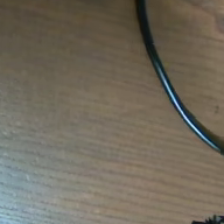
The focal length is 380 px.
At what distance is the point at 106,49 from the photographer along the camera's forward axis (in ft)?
0.644

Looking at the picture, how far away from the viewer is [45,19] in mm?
182

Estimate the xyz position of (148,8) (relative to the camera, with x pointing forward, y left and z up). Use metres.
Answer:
(0.202, -0.017, 0.053)

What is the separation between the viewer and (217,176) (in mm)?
231

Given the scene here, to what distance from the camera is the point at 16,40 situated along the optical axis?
0.178 metres

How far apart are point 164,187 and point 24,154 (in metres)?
0.081

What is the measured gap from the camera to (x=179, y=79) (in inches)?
8.41

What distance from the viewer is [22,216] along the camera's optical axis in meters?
0.192

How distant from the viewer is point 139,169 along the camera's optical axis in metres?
0.212

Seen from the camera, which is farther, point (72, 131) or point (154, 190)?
point (154, 190)

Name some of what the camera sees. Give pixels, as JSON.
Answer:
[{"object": "black cable", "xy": [168, 92]}]

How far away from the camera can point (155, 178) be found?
217 mm

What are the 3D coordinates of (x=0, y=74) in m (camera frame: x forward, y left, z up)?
(0.178, 0.054, 0.018)

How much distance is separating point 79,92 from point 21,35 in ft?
0.135

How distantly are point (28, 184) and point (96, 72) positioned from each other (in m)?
0.067
